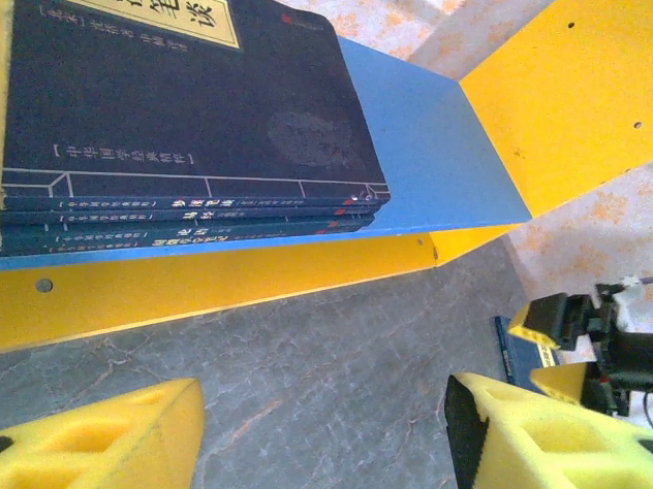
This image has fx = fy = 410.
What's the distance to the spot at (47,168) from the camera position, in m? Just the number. 0.127
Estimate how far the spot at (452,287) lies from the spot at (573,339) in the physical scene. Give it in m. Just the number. 0.189
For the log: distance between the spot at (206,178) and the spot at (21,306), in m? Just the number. 0.177
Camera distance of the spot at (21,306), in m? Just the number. 0.247
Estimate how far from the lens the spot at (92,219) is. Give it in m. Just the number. 0.142
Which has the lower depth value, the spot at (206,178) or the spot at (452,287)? spot at (206,178)
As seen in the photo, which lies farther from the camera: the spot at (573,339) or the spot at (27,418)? spot at (573,339)
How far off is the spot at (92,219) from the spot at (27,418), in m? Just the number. 0.173
